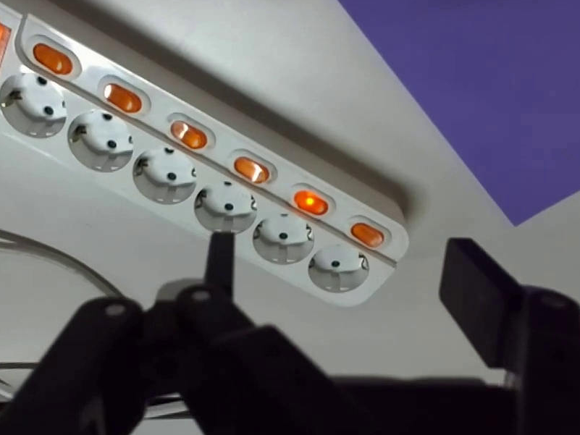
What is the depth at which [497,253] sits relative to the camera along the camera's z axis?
389mm

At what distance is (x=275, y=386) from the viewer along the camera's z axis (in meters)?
0.087

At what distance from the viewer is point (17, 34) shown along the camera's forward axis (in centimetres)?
26.8

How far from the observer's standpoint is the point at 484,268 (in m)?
0.147

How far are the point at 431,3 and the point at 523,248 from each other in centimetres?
18.6

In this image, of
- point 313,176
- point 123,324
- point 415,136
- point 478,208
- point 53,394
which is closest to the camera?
point 53,394

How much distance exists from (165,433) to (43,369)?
465 mm

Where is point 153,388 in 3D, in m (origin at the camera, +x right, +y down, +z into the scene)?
(-0.030, 0.038, 0.116)

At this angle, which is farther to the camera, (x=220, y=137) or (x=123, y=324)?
(x=220, y=137)

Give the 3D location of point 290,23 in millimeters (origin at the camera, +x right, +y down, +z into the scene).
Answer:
(0, -111, 301)

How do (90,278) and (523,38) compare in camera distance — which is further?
(90,278)

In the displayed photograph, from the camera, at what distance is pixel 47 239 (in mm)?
389

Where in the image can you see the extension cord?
[157, 145]

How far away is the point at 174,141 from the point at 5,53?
10.1 centimetres

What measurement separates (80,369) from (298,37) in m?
0.253

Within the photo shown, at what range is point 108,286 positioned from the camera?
0.412 m

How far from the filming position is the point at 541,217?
0.371m

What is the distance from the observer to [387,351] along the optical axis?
0.448m
